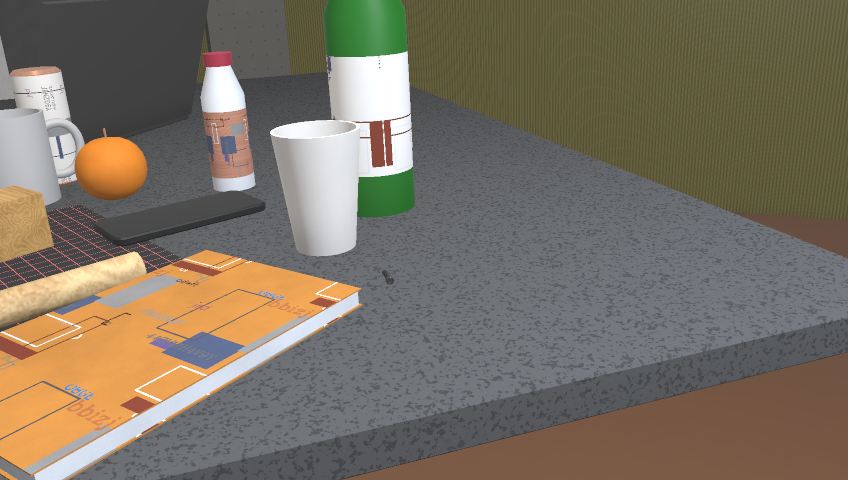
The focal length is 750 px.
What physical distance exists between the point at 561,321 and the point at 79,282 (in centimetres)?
34.2

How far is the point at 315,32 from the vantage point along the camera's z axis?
3.98 m

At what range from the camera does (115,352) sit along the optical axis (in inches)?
17.55

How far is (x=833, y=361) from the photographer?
215.6cm

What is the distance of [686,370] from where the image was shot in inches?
17.61

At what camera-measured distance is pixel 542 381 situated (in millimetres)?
419

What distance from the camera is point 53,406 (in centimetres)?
39.1

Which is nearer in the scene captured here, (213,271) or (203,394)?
(203,394)

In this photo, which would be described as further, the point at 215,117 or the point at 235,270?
the point at 215,117

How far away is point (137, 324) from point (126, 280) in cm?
9.2

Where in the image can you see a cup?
(320, 183)

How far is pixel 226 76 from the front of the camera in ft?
2.59

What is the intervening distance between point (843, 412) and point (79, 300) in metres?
1.95

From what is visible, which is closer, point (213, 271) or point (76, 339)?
point (76, 339)

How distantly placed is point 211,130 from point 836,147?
312.7cm

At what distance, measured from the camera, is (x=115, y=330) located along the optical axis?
0.47 meters

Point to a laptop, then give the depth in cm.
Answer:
(124, 61), 105.9 cm

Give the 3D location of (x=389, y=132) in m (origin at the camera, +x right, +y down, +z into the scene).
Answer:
(-0.032, -0.099, 0.690)

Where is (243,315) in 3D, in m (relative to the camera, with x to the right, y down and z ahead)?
(-0.118, 0.049, 0.487)
